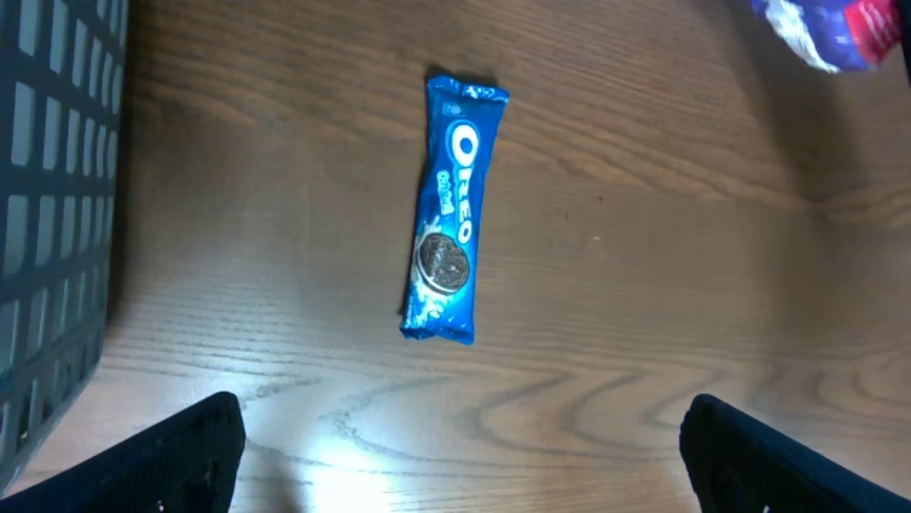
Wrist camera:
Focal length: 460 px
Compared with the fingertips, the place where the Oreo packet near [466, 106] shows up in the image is higher.
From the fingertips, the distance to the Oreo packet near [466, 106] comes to 287 millimetres.
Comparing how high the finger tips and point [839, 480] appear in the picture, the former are higher.
